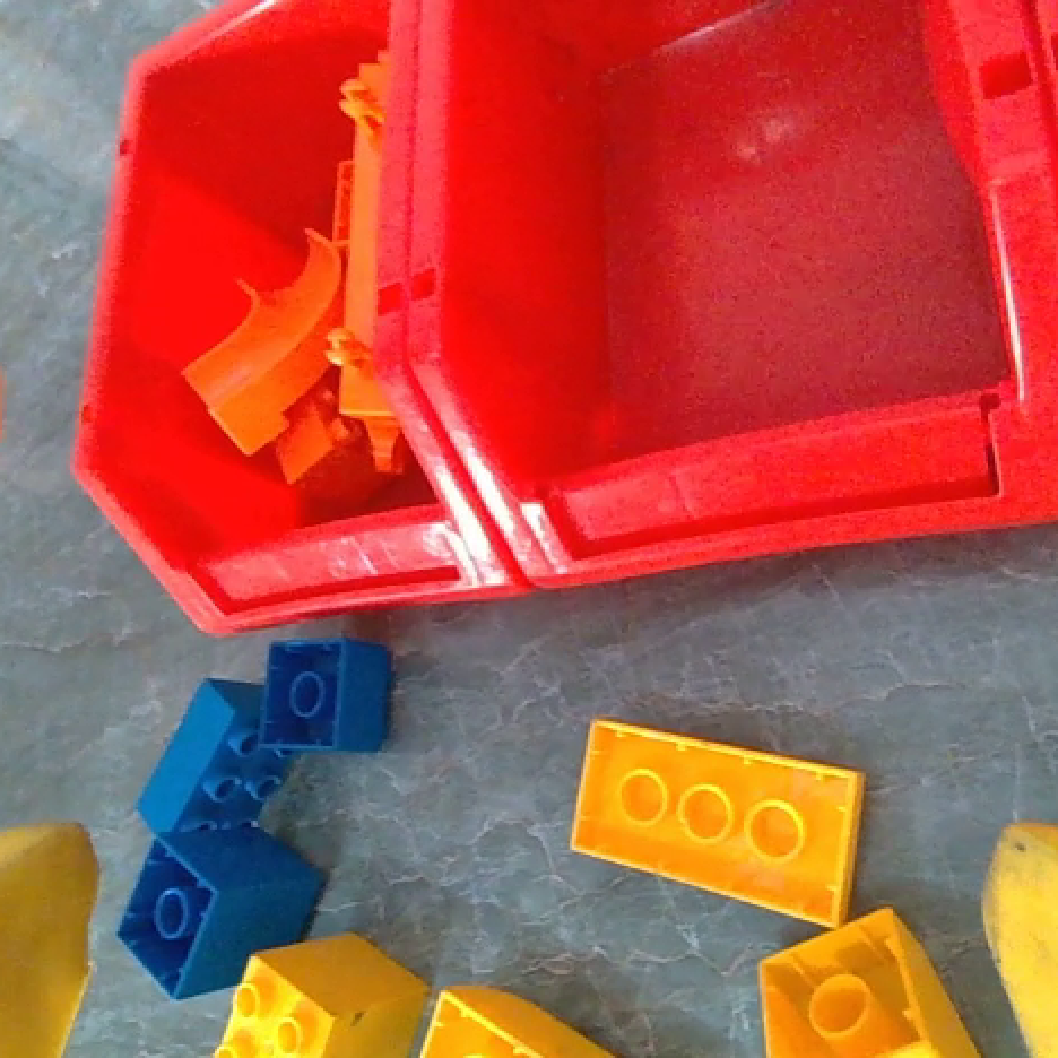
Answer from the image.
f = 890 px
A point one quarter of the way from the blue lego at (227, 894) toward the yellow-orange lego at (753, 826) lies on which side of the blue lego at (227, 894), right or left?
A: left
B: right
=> B
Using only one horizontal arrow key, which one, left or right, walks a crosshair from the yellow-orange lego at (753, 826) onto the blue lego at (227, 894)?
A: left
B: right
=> A
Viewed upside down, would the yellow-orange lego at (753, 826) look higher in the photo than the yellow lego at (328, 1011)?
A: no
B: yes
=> A
